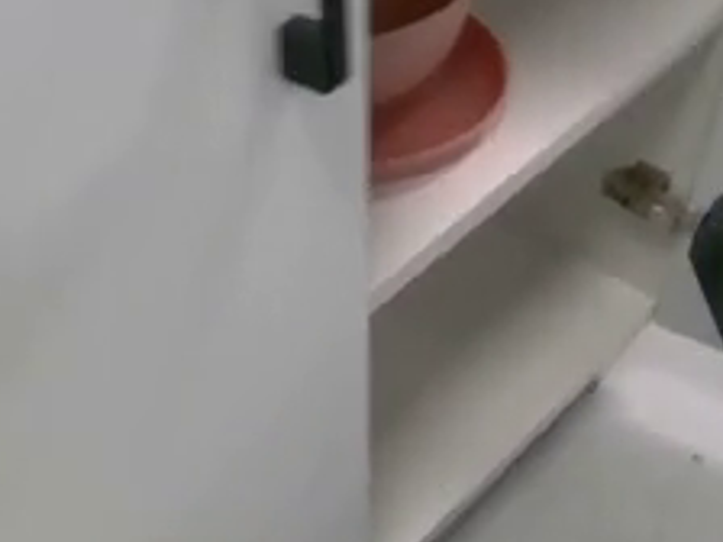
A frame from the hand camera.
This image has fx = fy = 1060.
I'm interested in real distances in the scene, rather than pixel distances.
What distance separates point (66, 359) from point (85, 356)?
0.009 m.

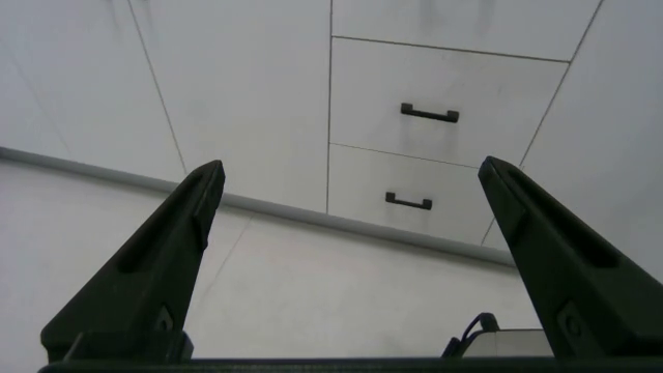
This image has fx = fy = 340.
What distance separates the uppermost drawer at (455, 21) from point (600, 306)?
0.545 m.

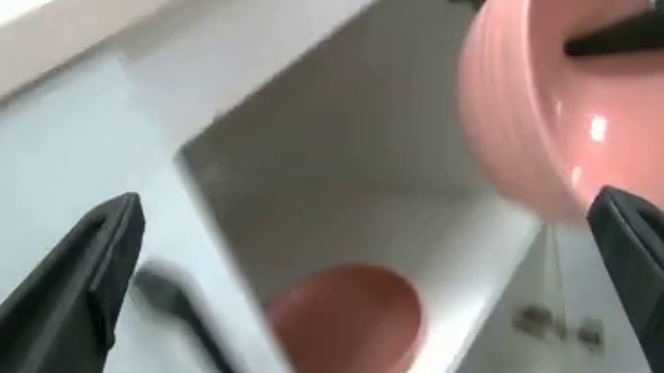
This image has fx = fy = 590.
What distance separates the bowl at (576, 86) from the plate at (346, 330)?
0.283 m.

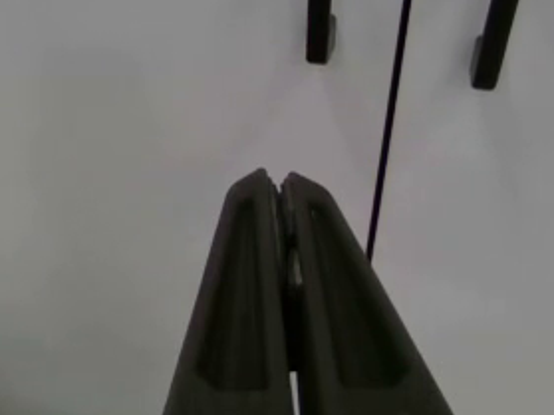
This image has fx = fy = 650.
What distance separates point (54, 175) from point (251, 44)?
0.176 m.

